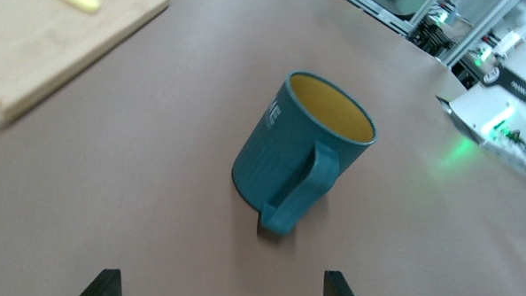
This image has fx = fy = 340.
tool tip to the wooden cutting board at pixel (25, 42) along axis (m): 0.107
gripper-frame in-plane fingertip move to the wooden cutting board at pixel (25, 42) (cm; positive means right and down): (-15.8, -13.4)
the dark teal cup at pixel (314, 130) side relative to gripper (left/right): right
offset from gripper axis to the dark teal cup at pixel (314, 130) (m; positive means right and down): (0.056, -0.068)
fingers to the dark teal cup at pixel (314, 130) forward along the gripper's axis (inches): 2.6
